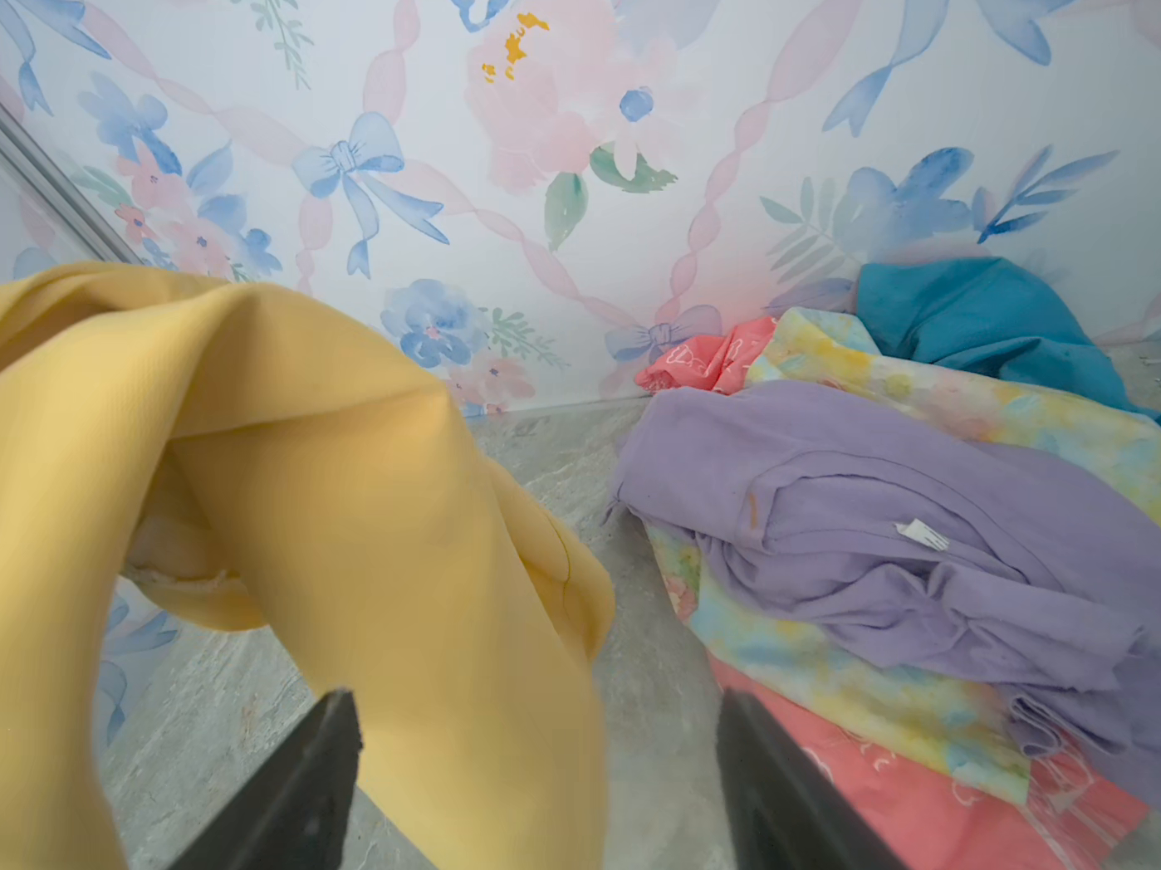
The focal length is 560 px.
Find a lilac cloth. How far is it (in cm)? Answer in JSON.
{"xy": [1063, 605], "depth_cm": 32.2}
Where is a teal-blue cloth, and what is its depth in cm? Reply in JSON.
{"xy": [969, 315], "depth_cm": 53.5}
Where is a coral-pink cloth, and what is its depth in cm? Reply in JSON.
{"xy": [980, 851], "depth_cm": 31.4}
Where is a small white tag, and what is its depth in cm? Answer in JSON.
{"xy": [919, 533], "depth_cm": 38.5}
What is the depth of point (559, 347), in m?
0.737
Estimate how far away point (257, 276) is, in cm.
76.9
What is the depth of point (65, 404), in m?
0.111
